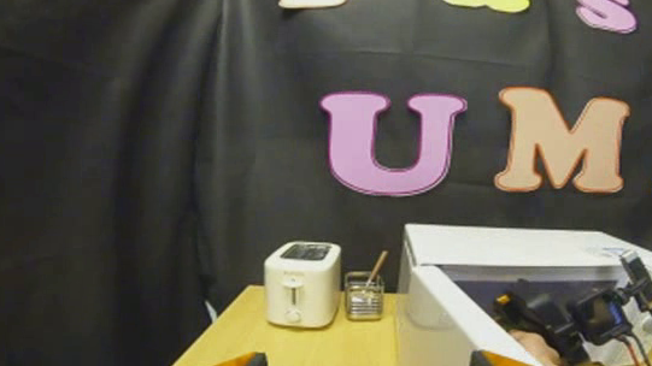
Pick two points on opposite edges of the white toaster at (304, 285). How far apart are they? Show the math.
Physical size ~ 13.4 cm
Endpoints: (264, 285), (340, 285)
Size in pixels = 340 - 264 = 76 px
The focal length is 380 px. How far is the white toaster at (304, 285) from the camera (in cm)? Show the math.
Distance from the camera = focal length * physical size / size in pixels = 380 * 13.4 / 76 = 67.0 cm
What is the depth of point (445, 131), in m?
0.79
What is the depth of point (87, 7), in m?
0.44
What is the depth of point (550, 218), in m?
0.82
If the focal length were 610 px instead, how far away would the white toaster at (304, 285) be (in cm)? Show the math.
Distance from the camera = focal length * physical size / size in pixels = 610 * 13.4 / 76 = 107.6 cm
